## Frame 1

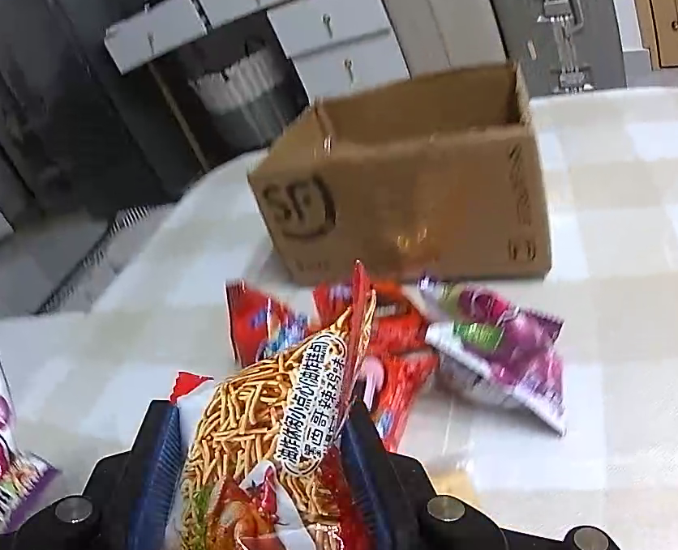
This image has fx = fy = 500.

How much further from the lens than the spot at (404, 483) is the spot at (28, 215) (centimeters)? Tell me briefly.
233.3cm farther.
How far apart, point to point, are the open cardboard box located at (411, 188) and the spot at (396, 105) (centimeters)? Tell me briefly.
I'd say 16.0cm.
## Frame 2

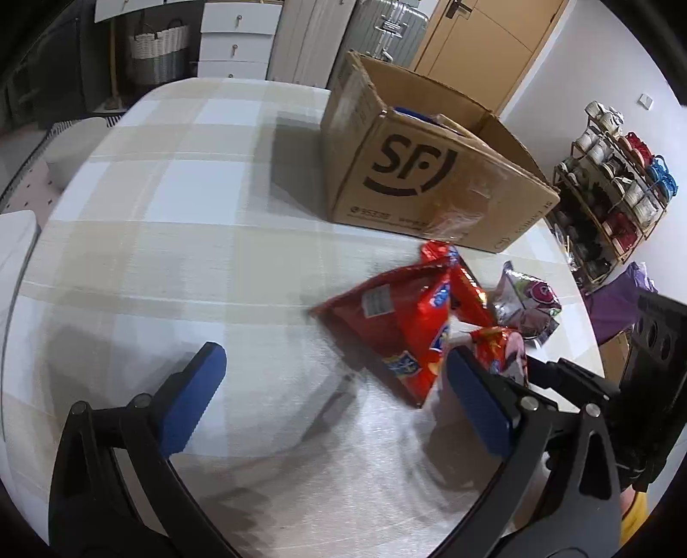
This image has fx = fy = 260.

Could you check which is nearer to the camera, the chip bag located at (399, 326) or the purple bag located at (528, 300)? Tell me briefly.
Going with the chip bag.
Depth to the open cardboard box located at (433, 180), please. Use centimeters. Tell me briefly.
Around 16.7cm.
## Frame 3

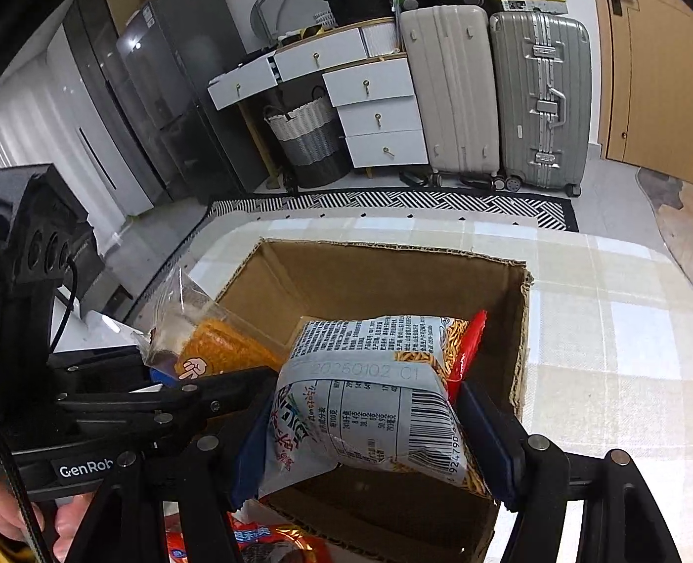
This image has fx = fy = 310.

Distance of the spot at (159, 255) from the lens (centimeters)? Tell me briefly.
I'd estimate 173.6cm.
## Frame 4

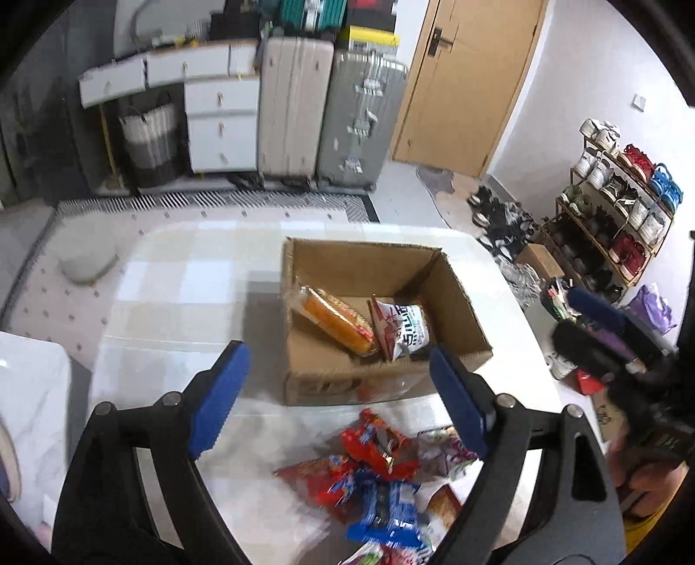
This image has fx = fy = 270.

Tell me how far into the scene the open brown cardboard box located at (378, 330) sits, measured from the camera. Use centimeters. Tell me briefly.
Close to 32.2cm.
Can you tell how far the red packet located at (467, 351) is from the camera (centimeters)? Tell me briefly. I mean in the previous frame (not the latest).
About 10.2cm from the camera.
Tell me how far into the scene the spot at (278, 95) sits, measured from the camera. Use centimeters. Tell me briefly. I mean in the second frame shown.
Roughly 30.8cm.
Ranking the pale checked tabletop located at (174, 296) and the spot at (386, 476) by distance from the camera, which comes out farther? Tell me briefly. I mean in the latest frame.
The pale checked tabletop located at (174, 296), it's more distant.
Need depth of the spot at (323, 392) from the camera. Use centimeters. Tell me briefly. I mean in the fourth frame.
It's about 23.3cm away.
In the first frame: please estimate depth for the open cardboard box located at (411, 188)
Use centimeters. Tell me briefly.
I'd say 28.0cm.
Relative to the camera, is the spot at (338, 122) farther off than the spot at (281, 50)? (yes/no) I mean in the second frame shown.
No.
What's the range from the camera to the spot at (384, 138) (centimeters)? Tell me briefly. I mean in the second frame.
It's about 13.8cm away.
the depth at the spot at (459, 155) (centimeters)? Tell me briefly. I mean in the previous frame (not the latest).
It's about 109.1cm away.
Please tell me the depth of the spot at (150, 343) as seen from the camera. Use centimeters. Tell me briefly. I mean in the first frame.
41.9cm.
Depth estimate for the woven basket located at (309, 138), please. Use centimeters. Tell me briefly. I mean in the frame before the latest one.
The camera is 132.1cm from the woven basket located at (309, 138).
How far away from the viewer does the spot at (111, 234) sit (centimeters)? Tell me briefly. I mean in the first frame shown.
It's roughly 198.5cm from the lens.
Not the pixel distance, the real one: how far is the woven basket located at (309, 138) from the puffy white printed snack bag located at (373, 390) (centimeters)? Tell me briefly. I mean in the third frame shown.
The distance is about 143.7cm.
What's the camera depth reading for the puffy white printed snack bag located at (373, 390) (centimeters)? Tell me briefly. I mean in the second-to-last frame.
Looks like 8.8cm.
